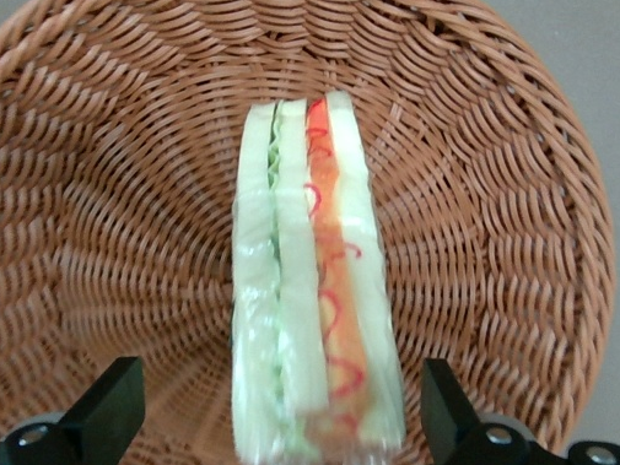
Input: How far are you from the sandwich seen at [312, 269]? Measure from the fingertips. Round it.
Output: 4 centimeters
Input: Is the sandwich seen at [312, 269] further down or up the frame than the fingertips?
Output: up
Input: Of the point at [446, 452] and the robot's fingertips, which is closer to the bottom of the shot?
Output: the point at [446, 452]
